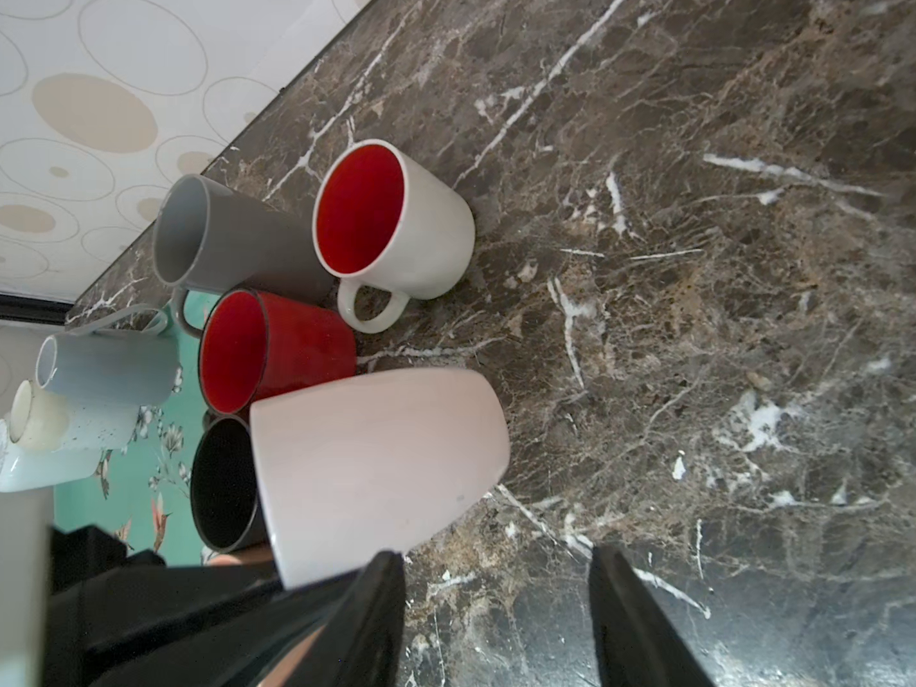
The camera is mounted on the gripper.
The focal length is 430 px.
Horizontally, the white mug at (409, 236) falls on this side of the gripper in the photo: left
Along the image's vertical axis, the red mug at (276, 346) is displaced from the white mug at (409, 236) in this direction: down.
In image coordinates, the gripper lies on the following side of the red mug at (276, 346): right.
